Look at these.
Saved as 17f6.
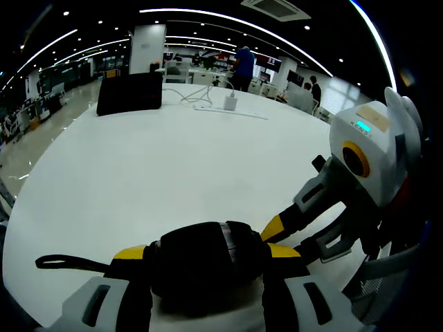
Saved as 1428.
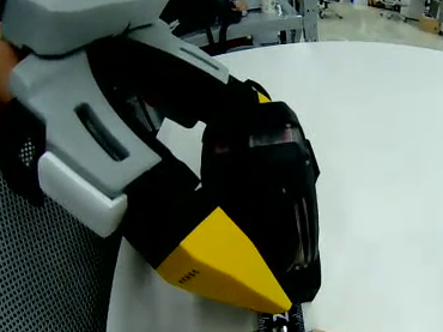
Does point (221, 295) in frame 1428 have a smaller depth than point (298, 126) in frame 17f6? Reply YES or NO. YES
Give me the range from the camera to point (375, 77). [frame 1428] approximately 27.4 centimetres
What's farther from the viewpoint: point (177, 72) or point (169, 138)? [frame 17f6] point (177, 72)
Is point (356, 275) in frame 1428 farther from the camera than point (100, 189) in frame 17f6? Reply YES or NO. NO
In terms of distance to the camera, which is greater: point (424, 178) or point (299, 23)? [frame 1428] point (299, 23)
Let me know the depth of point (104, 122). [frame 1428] approximately 7.8 centimetres
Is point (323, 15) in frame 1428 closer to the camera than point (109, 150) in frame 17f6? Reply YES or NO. NO
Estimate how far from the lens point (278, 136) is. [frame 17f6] approximately 42.3 centimetres
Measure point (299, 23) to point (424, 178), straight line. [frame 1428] approximately 82.7 centimetres
